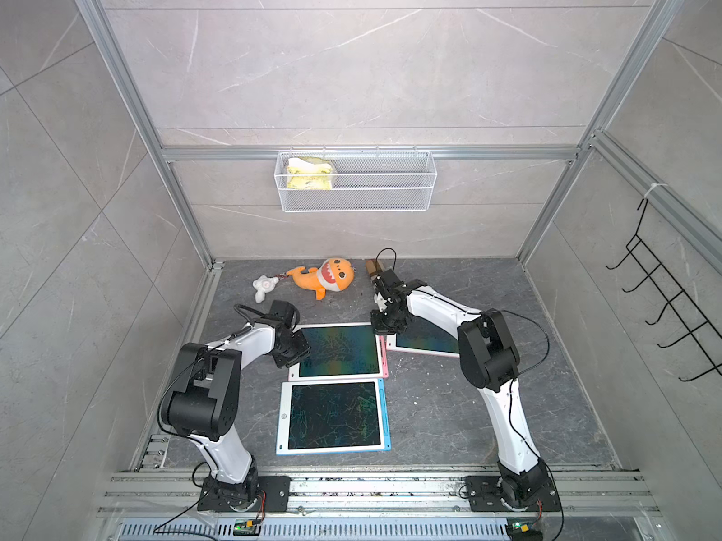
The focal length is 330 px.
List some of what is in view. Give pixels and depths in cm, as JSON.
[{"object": "white small plush toy", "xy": [263, 285], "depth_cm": 110.0}, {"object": "blue framed writing tablet", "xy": [319, 416], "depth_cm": 86.0}, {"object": "orange shark plush toy", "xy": [333, 274], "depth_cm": 107.0}]
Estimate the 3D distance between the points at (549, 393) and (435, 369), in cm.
31.0
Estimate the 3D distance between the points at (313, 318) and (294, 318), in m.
0.217
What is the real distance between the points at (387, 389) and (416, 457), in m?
0.182
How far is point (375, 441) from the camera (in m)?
0.822
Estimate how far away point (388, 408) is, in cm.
87.5
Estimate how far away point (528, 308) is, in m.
1.092
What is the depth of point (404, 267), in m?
1.206
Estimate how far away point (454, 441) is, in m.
0.826
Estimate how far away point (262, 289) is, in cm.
110.8
